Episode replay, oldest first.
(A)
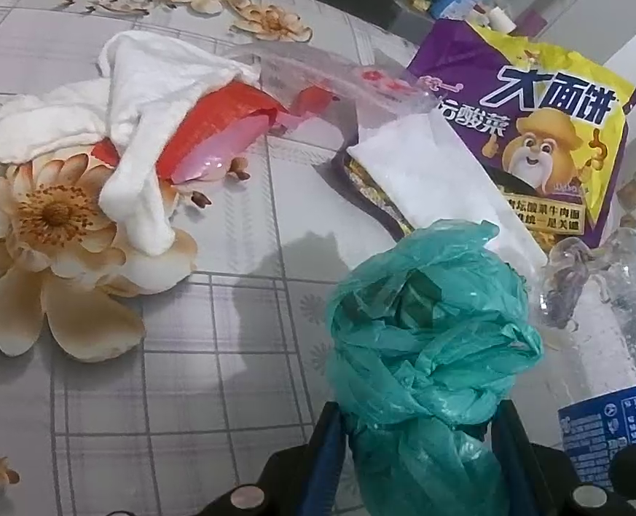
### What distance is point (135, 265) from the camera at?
16.9 centimeters.

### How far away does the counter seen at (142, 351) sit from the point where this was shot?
14.9 centimeters.

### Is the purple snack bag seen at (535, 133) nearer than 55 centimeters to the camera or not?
Yes.

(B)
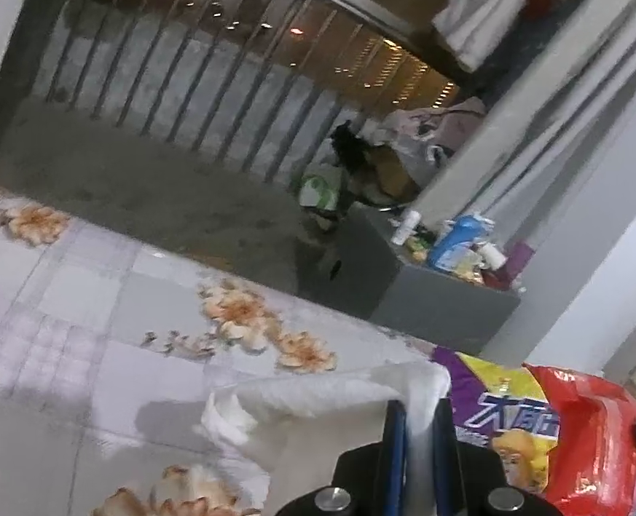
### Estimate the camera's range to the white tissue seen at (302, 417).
14.1 centimeters.

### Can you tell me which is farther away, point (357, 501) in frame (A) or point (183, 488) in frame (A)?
Point (357, 501) in frame (A).

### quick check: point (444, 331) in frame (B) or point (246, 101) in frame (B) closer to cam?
Point (444, 331) in frame (B).

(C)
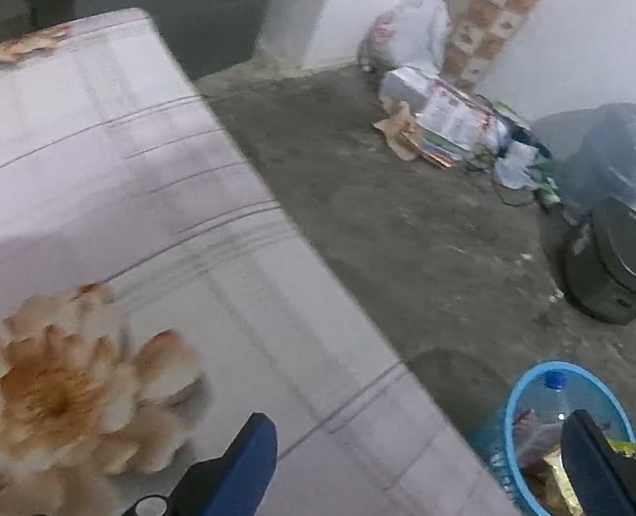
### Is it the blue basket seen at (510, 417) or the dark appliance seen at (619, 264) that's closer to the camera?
The blue basket.

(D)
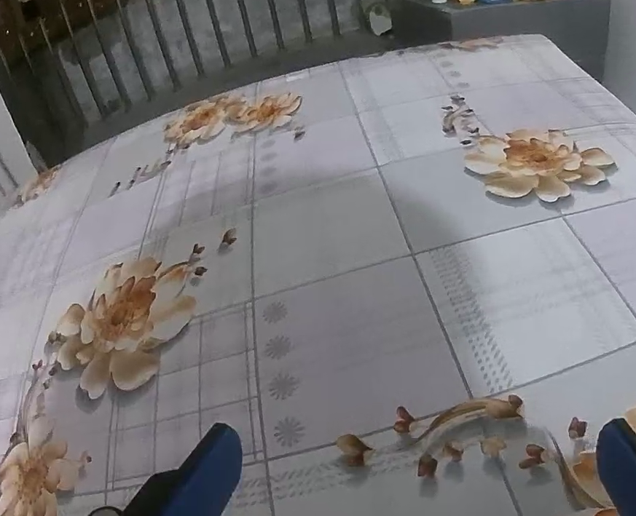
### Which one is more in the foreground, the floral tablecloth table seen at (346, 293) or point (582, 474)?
Point (582, 474).

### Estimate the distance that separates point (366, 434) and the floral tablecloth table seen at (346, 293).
8.5 centimeters.

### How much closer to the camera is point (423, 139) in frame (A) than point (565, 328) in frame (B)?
110.2 centimeters.

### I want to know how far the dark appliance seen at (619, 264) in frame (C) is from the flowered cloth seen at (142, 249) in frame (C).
94.7 centimeters.

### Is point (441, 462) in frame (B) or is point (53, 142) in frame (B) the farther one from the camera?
Point (53, 142) in frame (B).

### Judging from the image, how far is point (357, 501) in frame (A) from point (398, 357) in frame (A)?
7.7 centimeters.

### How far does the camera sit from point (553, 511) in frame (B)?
6.4 centimeters.

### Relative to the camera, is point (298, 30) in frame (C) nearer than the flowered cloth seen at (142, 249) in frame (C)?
No.

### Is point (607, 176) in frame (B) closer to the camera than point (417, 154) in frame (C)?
No.

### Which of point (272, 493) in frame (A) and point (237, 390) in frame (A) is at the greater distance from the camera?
Point (237, 390) in frame (A).

